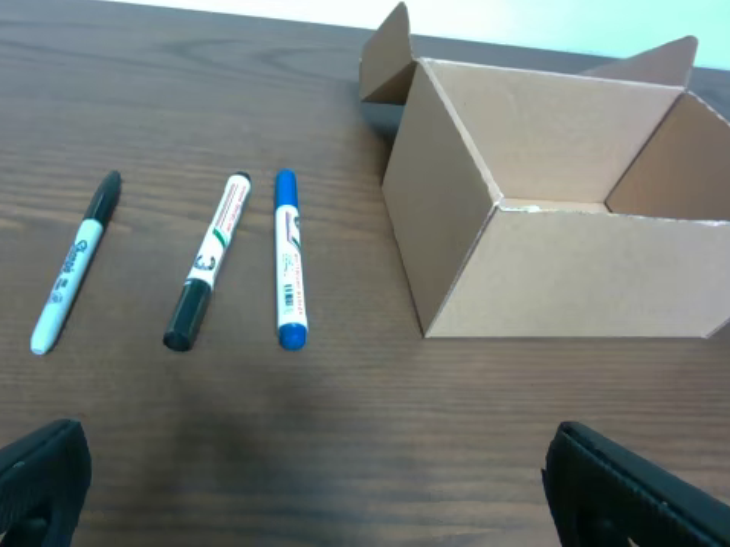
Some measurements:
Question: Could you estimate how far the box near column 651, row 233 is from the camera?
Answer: 222 millimetres, roughly.

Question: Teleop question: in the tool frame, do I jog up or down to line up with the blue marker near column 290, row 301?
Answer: Move the gripper down.

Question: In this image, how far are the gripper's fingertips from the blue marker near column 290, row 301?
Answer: Distance is 172 millimetres.

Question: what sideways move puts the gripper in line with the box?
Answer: Should be 153 millimetres to the right.

